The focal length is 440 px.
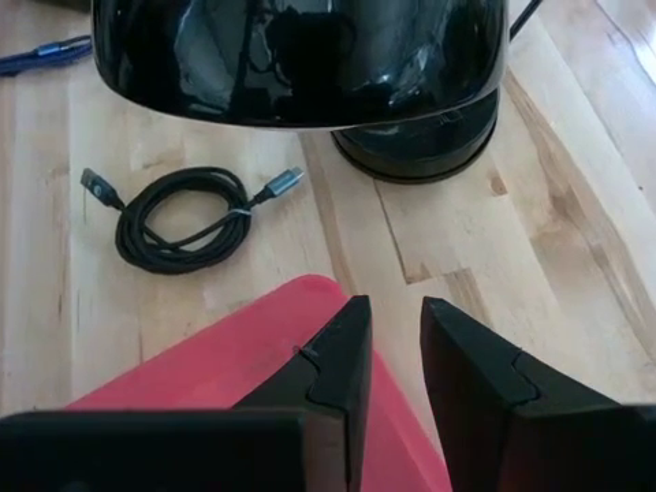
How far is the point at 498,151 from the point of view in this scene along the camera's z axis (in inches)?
12.50

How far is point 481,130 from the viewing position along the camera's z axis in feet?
0.98

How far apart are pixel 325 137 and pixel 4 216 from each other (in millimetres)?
247

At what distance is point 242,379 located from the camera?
0.28 meters

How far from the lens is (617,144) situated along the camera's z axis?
30.6cm

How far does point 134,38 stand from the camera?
12.0 centimetres

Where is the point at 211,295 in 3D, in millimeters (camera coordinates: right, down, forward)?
(-77, 33, 305)

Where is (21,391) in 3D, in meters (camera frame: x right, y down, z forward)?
(-0.194, 0.093, 0.298)

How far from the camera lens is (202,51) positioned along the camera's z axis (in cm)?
11.8

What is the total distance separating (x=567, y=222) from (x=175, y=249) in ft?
0.87

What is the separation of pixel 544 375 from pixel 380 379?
0.21 metres

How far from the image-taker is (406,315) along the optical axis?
282 millimetres

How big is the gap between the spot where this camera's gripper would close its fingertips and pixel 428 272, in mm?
188

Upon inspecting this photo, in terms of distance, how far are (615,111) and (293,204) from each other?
0.825ft

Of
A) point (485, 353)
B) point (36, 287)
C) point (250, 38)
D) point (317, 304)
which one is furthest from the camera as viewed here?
point (36, 287)

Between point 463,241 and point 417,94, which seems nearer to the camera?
point 417,94

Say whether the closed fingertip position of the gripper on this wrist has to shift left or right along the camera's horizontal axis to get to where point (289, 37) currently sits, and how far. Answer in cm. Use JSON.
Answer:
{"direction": "left", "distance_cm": 2.9}

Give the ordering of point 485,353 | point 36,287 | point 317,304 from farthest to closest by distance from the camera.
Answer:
point 36,287 → point 317,304 → point 485,353

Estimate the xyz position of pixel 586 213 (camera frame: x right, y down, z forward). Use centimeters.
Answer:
(17.7, -2.2, 29.0)

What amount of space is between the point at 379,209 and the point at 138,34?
0.21 metres

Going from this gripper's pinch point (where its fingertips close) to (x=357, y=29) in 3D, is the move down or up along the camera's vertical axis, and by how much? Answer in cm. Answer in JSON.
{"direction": "up", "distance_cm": 7.5}

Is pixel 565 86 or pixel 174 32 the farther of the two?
pixel 565 86

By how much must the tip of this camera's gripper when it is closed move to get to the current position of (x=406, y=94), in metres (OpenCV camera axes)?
(0.002, -0.059, 0.013)

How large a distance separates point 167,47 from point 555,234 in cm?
26.2

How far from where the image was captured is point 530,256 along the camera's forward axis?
11.21 inches

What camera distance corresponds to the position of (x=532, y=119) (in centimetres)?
32.4

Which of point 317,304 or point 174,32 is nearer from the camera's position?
point 174,32
